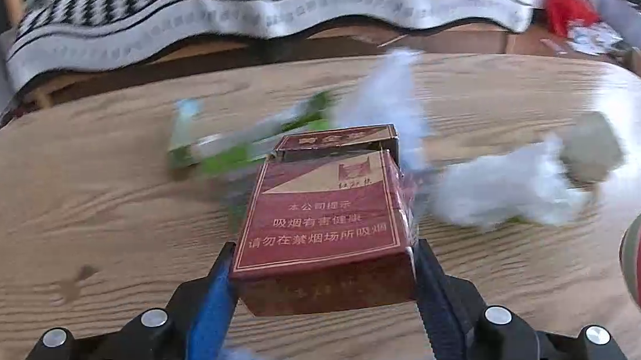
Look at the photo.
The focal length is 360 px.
The red cigarette box near x=327, y=224 stays put; if you carried the grey scrap near x=591, y=155 there, would you move it right or left across the image?
=> left
Is the red cigarette box near x=327, y=224 thinner than 10 centimeters across? Answer yes or no.
=> yes
To end up at the green carton near x=229, y=149, should the grey scrap near x=591, y=155 be nudged left or right?
=> left
